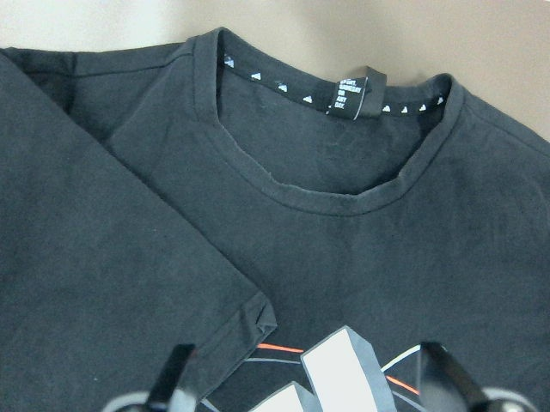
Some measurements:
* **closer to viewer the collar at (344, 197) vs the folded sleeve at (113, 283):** the folded sleeve
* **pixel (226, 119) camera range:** 29.0 cm
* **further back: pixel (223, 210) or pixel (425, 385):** pixel (223, 210)
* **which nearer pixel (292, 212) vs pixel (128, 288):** pixel (128, 288)
